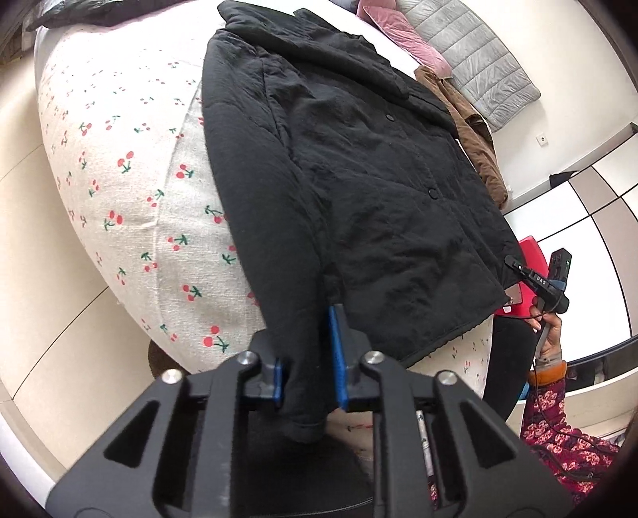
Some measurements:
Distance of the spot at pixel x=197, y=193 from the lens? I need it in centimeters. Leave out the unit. 12.6
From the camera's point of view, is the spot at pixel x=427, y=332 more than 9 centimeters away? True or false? True.
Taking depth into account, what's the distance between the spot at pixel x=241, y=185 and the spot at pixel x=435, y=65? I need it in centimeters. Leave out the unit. 160.1
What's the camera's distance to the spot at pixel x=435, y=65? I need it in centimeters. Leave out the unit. 100.7
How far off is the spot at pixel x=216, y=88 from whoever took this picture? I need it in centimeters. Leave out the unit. 15.3
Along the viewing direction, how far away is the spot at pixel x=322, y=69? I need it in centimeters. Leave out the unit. 28.6
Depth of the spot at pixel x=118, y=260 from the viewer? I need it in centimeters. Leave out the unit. 10.4
